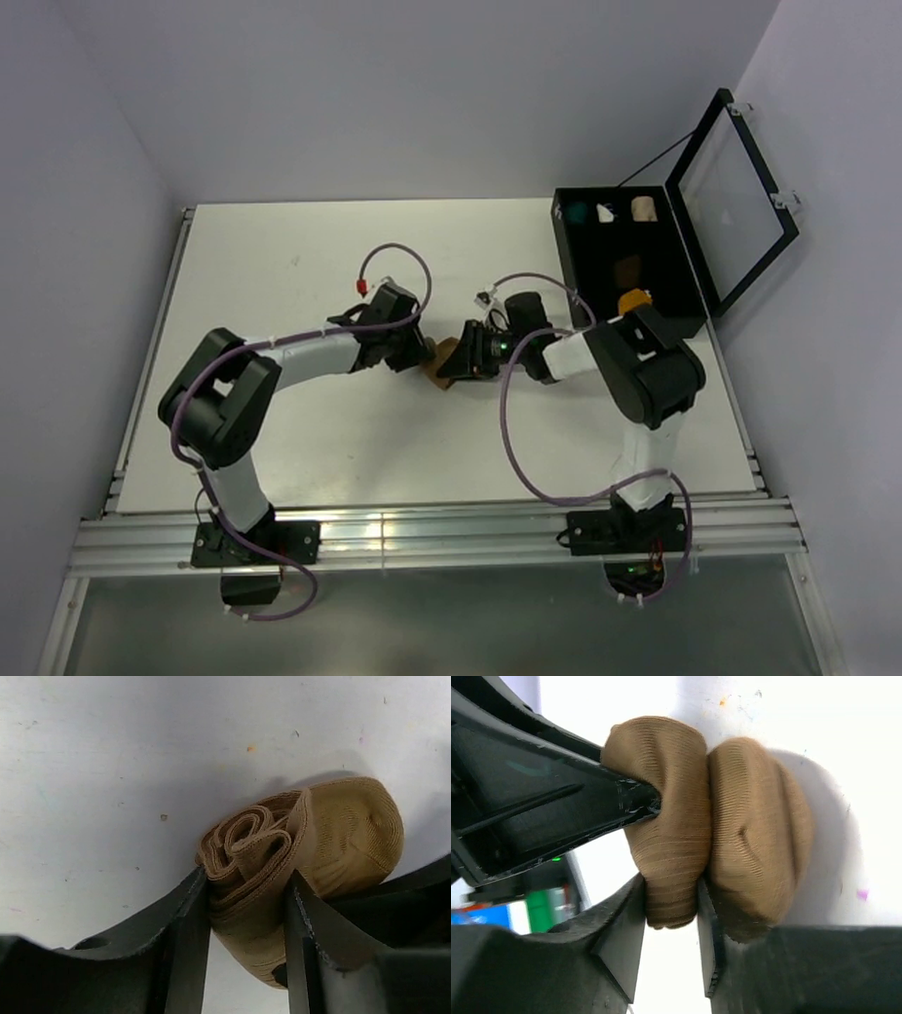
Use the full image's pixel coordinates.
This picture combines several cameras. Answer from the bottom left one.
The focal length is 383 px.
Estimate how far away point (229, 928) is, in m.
0.141
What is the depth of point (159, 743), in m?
0.134
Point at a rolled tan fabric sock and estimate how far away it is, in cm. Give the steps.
Pixel: (329, 842)
Edge pixels: (219, 938), (368, 777)
Size in the image = sqrt((368 - 219)^2 + (938 - 777)^2) = 219 px
Physical size: about 9.6 cm
Depth = focal length * physical size / size in the image = 383 * 9.6 / 219 = 16.8 cm
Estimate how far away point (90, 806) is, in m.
0.132
